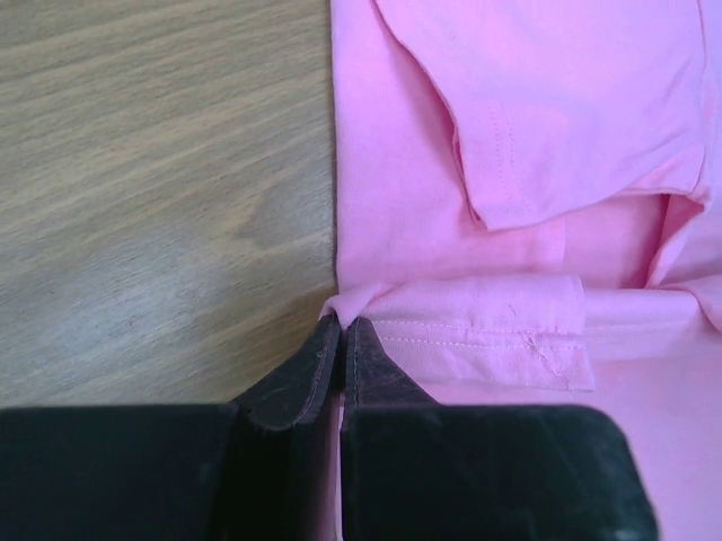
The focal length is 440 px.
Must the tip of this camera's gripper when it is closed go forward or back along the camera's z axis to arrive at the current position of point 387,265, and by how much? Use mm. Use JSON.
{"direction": "forward", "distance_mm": 31}

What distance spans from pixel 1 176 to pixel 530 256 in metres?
0.204

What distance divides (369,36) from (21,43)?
12.2cm

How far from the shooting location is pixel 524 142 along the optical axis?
18.2 centimetres

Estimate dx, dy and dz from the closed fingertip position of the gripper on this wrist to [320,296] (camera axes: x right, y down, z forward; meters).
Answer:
(-0.012, -0.008, 0.031)

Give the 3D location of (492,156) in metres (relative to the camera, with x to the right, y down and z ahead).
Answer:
(0.052, -0.049, 0.179)

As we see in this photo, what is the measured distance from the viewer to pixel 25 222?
0.152m

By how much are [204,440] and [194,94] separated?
0.163 m

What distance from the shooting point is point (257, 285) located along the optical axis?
174 millimetres

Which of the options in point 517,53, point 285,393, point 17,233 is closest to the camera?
point 285,393

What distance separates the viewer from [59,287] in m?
0.156

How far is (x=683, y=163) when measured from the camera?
0.638 ft

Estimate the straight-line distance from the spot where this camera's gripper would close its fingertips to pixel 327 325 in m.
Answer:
0.019

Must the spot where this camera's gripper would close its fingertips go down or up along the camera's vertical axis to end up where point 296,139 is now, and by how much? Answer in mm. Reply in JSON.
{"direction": "up", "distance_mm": 71}

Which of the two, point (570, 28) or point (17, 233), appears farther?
point (570, 28)

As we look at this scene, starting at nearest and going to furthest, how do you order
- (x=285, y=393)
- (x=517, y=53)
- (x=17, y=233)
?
(x=285, y=393)
(x=17, y=233)
(x=517, y=53)

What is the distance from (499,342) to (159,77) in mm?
158

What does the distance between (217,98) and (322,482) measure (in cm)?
14.8

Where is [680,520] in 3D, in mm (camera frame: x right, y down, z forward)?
(161, 124, 223)

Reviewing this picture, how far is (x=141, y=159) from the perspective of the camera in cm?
16.0

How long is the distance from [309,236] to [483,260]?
0.075 metres

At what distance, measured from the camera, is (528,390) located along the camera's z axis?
177mm

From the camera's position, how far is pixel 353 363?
100 millimetres

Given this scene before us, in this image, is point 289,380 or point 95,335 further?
point 95,335

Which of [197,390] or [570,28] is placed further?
[570,28]

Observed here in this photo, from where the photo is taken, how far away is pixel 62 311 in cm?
15.6

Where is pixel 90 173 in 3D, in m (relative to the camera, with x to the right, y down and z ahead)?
(-0.098, -0.037, 0.156)
